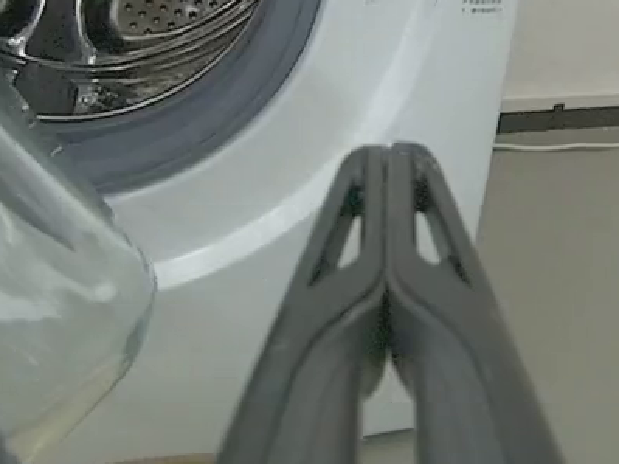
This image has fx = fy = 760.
Input: how far apart the spot at pixel (556, 349) and the spot at pixel (607, 78)
Measure in cm.
Output: 54.3
Input: how far apart the spot at pixel (207, 176) and the spot at pixel (233, 278)
Measure in cm.
Output: 8.2
Input: how far apart the spot at pixel (287, 149) and the spot at pixel (325, 140)
Measure in cm.
Output: 2.7
Input: I want the one farther from the camera, the spot at pixel (287, 149) or the spot at pixel (534, 48).
Output: spot at pixel (534, 48)
Input: How far is the spot at pixel (207, 176) from where the picture was taken (cm)?
Output: 53.9
Input: Of the two, the spot at pixel (556, 349) and the spot at pixel (607, 78), which one is farther back?
Output: spot at pixel (607, 78)
